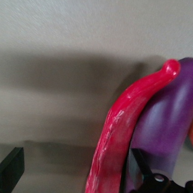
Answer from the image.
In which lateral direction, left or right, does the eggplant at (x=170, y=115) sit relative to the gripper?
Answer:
right
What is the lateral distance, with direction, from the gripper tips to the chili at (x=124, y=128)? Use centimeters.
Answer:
right: 3.8
